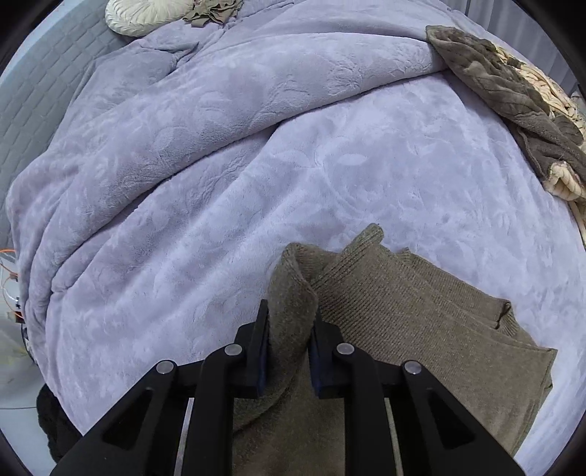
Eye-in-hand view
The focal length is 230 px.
pixel (261, 311) camera range = 11 centimetres
pixel (146, 97) z-depth = 29 centimetres
viewer distance to pixel (168, 348) = 20 centimetres
pixel (462, 350) observed depth = 14 centimetres
estimated depth of pixel (304, 194) = 20 centimetres
